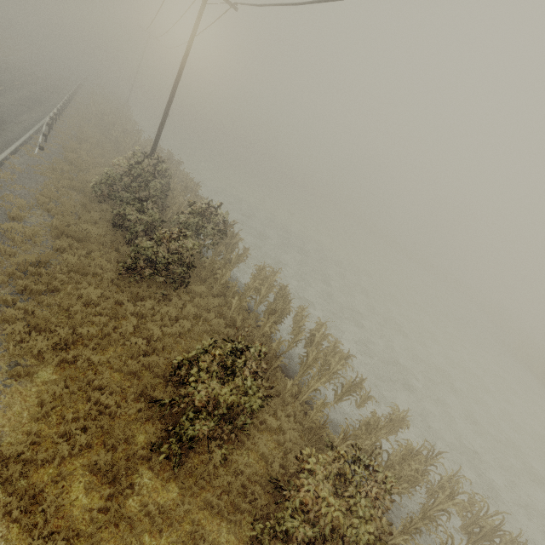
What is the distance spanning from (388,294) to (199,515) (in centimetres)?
2835

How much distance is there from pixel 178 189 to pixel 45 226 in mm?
10007

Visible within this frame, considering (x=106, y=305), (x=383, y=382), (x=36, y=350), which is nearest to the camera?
(x=36, y=350)

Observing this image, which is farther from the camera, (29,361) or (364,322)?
(364,322)

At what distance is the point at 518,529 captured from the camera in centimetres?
1071

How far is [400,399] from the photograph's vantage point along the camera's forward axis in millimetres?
14227

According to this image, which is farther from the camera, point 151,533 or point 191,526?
point 191,526

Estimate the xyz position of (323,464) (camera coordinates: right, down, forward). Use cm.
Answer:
(115, 436, 619)

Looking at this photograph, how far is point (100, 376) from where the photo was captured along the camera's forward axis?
24.6ft

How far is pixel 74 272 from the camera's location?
1009 centimetres

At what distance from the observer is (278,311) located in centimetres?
1273

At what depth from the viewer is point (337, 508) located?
602cm

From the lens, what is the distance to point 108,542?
5.19m

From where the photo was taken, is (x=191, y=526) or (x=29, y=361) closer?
(x=191, y=526)

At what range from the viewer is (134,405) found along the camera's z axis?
696 centimetres

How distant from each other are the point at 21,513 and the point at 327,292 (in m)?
19.3

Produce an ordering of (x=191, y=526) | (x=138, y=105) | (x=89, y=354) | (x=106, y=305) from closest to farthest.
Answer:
(x=191, y=526), (x=89, y=354), (x=106, y=305), (x=138, y=105)

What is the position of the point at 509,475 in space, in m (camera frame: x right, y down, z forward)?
(11.63, 9.96, 13.37)

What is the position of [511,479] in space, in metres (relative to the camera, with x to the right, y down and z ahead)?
(11.58, 10.01, 13.21)
